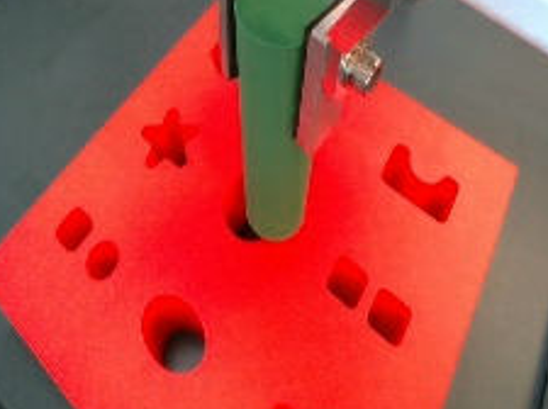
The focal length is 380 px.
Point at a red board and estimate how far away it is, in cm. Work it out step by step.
Position in the image: (349, 332)
Edges: (49, 190), (457, 366)
Span in pixels = sqrt((457 - 49)^2 + (366 - 190)^2) = 444 px
True span ≈ 23.6 cm
Depth = focal length * true span / span in pixels = 380 * 23.6 / 444 = 20.2 cm
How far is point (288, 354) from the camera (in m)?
0.188
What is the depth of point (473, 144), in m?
0.237
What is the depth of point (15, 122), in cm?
31.9
